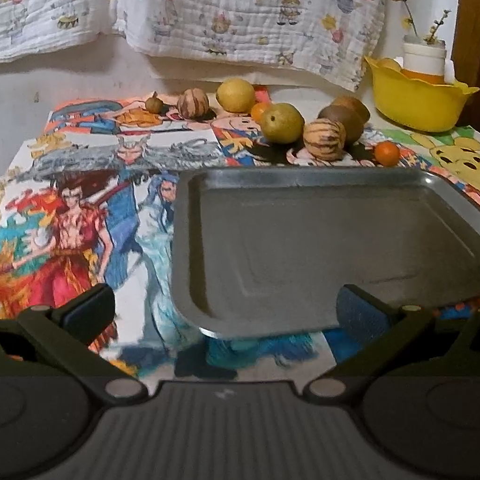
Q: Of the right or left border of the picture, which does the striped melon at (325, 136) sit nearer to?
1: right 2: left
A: 1
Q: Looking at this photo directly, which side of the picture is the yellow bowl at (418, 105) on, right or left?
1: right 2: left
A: 1
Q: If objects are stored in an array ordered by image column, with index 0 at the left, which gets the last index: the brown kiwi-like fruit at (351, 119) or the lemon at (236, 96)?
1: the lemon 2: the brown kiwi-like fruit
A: 2
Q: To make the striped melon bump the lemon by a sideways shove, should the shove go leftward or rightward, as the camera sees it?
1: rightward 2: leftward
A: 2
